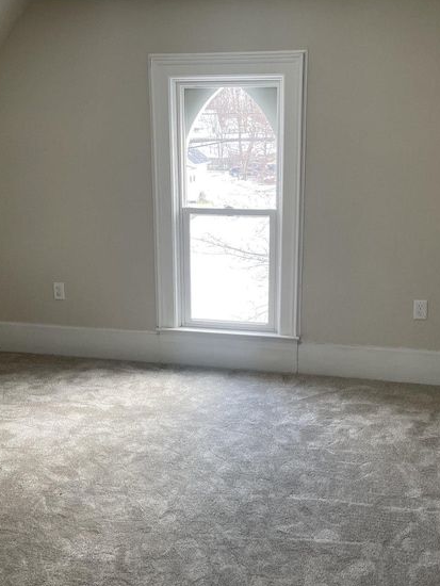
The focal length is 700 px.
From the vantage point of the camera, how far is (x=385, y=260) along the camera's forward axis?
4.04m

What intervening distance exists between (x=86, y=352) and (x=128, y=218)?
941 mm

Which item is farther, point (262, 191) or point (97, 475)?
point (262, 191)

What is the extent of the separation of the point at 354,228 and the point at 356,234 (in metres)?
0.04

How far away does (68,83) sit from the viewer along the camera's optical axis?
423cm

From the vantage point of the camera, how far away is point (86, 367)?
444cm

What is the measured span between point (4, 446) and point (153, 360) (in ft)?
4.37

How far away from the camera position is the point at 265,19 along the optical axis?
389cm

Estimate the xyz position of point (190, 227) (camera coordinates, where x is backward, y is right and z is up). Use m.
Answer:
(-4.36, -0.18, 0.40)

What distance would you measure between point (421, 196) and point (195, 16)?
1619 millimetres

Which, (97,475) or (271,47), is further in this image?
(271,47)

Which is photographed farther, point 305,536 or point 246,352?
point 246,352

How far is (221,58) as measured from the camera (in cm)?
398

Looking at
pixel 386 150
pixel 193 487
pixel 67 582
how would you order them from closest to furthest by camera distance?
1. pixel 67 582
2. pixel 193 487
3. pixel 386 150

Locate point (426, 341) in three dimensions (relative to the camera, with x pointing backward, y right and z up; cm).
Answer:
(-409, 120, -28)

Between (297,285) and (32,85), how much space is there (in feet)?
6.61

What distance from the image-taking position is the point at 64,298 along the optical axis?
4589mm

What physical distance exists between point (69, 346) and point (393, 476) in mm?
2391

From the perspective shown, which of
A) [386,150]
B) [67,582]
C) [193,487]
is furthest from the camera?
[386,150]

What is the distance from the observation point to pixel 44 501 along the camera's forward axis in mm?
2890

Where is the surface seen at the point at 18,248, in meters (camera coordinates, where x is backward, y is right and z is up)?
(-4.57, -1.31, 0.29)

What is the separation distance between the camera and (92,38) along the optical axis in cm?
413

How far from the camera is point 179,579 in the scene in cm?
241
